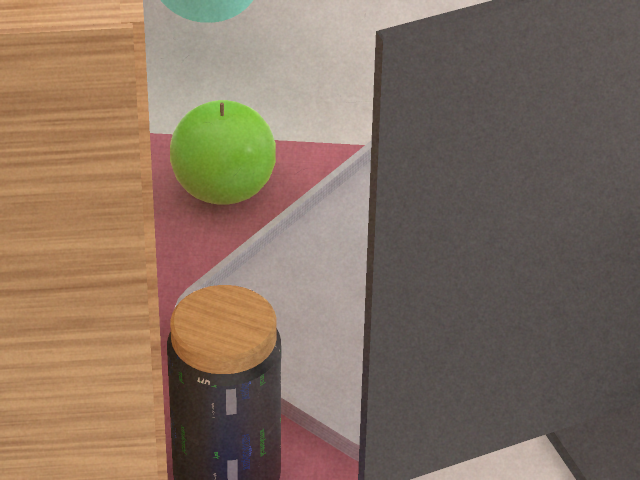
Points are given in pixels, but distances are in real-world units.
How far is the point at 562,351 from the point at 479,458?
6.24 inches

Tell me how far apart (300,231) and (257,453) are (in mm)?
250

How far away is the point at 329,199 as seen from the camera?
5.053ft

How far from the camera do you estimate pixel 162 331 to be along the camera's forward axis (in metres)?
1.449

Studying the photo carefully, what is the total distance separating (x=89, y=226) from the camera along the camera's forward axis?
3.598 feet

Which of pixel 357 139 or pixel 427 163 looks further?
pixel 357 139

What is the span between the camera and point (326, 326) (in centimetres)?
145.0

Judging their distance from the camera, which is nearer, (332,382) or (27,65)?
(27,65)

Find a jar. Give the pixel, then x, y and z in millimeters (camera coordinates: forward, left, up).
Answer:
(225, 386), at (1256, 54, -83)

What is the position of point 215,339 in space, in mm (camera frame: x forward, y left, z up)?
(1254, 59, -56)

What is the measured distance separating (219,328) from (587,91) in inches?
10.84

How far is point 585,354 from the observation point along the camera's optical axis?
1.249 m

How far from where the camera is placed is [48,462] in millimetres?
1214

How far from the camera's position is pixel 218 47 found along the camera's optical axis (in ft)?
5.469

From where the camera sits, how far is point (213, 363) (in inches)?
49.09

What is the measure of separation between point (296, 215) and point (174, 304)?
11.3 cm

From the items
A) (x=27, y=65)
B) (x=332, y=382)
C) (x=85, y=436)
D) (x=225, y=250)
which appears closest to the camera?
(x=27, y=65)

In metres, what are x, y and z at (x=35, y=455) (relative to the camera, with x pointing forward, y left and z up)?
(1.209, 0.156, -0.118)
